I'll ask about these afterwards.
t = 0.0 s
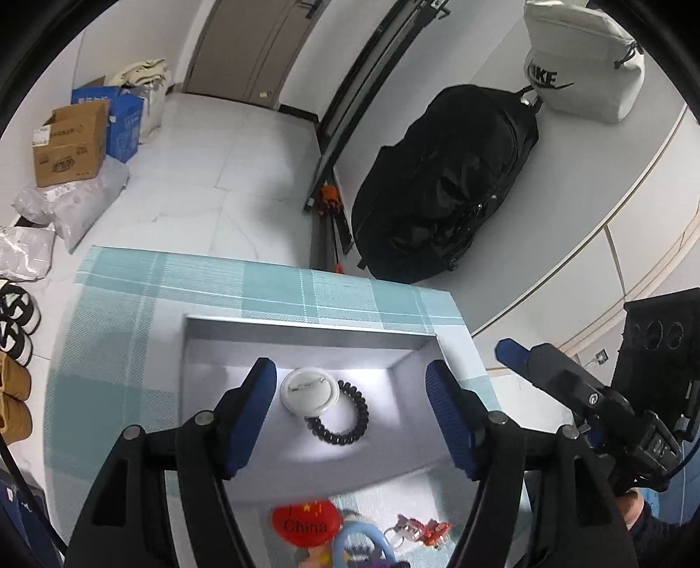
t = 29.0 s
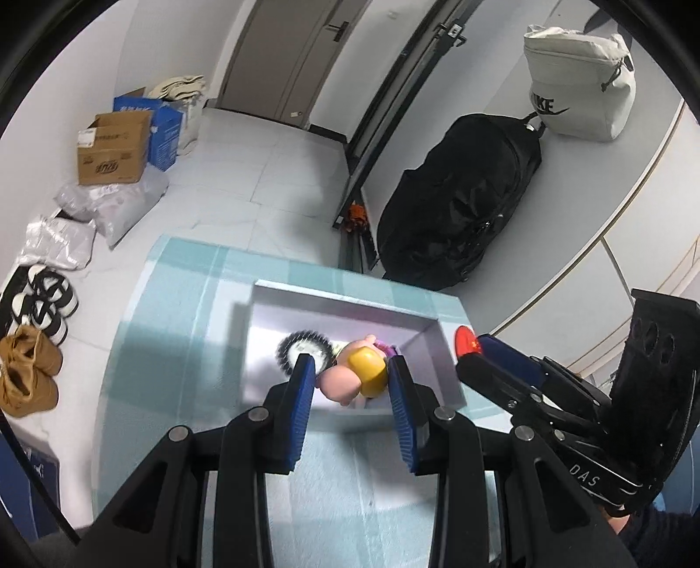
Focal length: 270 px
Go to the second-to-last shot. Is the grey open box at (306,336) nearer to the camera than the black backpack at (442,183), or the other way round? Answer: grey open box
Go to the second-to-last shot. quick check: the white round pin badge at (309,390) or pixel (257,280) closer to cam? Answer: white round pin badge at (309,390)
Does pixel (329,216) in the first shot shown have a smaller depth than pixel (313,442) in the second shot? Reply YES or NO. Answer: NO
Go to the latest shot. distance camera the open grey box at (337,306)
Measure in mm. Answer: 230
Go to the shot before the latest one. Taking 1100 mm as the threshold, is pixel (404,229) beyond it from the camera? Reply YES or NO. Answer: NO
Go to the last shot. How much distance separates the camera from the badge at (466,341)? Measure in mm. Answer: 149
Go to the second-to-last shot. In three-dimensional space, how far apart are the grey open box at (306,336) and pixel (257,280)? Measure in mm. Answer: 101
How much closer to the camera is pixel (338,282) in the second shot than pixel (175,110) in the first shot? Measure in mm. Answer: 832
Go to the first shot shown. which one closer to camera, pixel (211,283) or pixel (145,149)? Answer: pixel (211,283)
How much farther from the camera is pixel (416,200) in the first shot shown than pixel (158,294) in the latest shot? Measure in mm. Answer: 224
